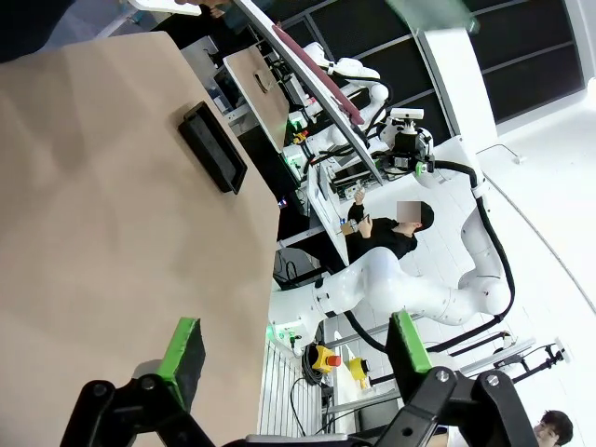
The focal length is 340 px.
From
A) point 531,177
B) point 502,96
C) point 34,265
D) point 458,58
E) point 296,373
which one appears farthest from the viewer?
point 502,96

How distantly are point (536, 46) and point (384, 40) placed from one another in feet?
8.167

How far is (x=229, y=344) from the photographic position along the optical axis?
48.4cm

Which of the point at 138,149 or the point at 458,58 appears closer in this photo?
the point at 138,149

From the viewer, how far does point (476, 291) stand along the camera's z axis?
2.774ft

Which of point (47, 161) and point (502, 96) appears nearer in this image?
point (47, 161)

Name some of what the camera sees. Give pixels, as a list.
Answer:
- tray [212, 145]

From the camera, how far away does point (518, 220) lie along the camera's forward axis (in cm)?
330.3

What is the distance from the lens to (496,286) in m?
0.812

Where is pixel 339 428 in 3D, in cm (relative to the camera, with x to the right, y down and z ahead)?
(13.6, 65.0, 96.0)

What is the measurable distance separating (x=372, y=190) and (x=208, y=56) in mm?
3200

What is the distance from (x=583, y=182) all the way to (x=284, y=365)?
166.72 inches

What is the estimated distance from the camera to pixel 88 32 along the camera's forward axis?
58.22 inches

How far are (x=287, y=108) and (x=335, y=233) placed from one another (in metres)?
1.070

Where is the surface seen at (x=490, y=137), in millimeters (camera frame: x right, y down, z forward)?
(3056, -1448, 4623)

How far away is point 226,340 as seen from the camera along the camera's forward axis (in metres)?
0.482

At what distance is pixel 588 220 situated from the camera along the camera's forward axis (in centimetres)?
272.2

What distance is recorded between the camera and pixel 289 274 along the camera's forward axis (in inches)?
125.20
